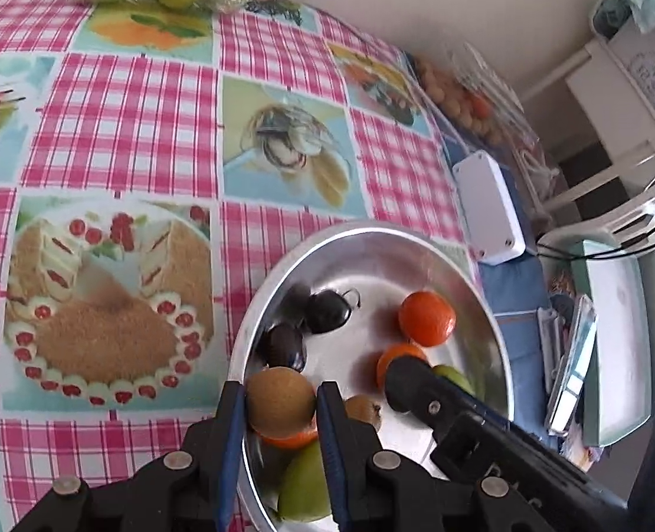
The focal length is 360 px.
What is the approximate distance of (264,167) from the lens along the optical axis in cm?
24.3

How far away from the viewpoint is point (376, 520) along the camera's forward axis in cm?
6.3

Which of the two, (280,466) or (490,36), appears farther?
(490,36)

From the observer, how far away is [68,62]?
18.3cm

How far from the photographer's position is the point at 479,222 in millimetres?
355

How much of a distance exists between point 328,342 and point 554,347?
343 mm

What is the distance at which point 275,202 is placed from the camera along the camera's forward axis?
237mm

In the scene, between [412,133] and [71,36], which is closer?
[71,36]

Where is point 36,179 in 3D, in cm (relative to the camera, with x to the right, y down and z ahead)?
(-16.1, -5.5, 15.2)

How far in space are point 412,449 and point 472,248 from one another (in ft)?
0.70

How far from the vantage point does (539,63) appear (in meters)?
0.49

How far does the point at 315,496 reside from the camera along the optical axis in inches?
5.81

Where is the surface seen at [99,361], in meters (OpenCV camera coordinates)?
(-0.109, 0.045, 0.145)

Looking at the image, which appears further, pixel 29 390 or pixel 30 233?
pixel 30 233

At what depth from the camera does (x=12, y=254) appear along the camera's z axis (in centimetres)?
13.4

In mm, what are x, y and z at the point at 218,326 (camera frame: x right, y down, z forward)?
(-58, 32, 187)

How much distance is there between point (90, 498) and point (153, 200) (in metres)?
0.17

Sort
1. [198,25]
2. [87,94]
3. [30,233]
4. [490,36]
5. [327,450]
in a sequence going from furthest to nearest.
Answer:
[490,36], [198,25], [87,94], [30,233], [327,450]

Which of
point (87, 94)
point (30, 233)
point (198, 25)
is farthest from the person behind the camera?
point (198, 25)

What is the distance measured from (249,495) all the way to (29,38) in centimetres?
34.9

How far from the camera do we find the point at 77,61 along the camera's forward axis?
0.19 m

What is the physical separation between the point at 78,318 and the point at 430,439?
9.67 inches

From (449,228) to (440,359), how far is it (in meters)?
0.13
